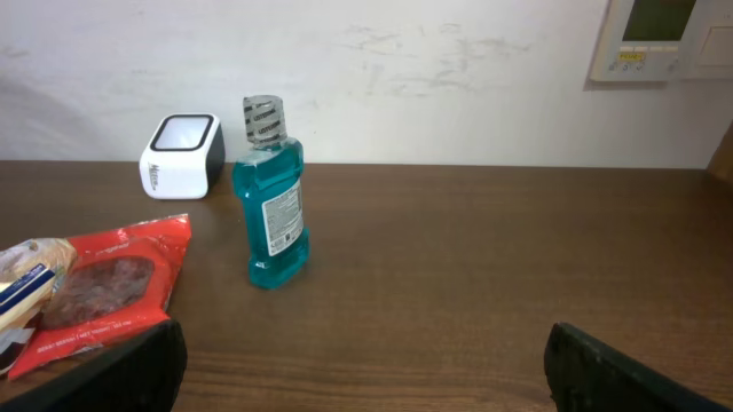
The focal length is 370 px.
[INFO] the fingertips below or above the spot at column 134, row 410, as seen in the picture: Above
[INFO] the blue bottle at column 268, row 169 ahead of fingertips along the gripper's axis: 21.4 centimeters
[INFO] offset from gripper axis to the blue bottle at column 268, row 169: Left 7.8 centimeters and down 2.8 centimeters
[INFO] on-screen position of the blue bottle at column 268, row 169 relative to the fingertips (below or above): Above
